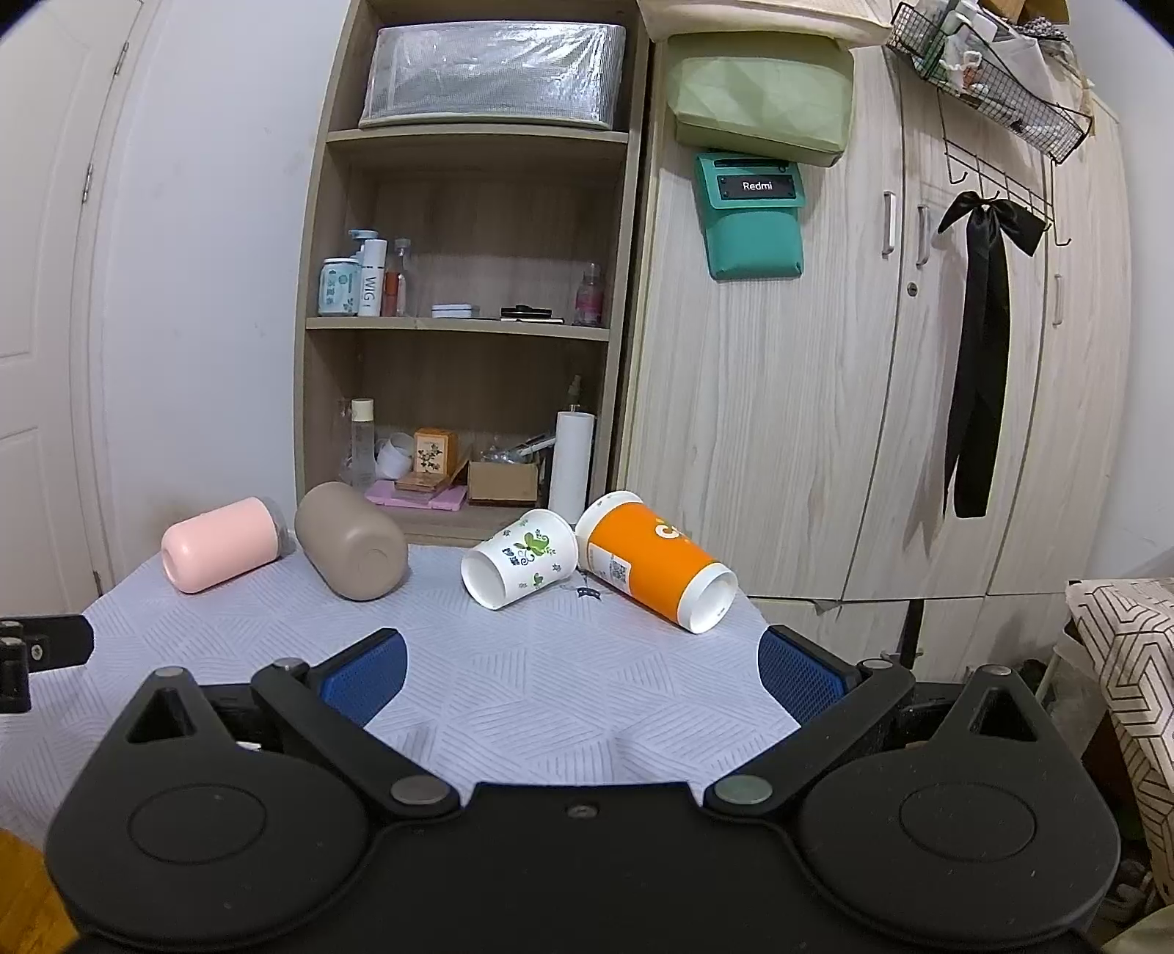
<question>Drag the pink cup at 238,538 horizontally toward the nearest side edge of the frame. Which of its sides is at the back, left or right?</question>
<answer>Right.</answer>
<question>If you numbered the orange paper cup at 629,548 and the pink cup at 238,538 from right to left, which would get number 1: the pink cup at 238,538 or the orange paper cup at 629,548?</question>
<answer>The orange paper cup.</answer>
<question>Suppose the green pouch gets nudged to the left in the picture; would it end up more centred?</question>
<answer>Yes.</answer>
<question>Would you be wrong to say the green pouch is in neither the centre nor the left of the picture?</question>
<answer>No.</answer>
